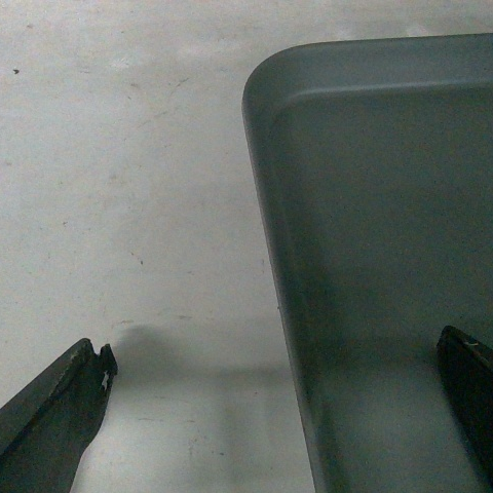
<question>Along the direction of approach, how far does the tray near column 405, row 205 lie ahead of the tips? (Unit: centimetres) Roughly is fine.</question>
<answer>around 5 centimetres</answer>
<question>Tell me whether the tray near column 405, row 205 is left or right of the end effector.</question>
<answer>right</answer>
